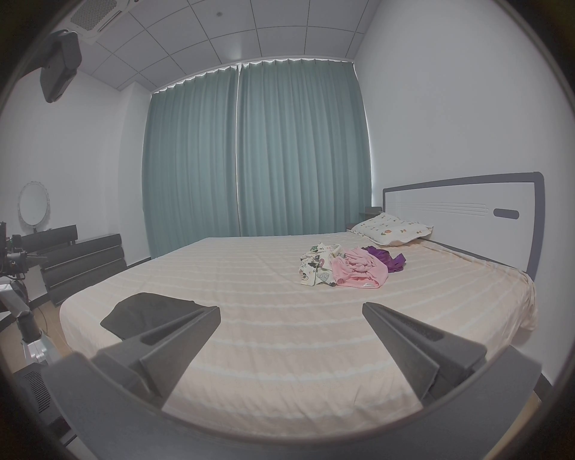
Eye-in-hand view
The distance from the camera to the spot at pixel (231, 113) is 1.68 m.
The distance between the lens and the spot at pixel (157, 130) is 1.71 m.
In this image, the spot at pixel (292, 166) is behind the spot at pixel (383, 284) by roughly 1.31 m.
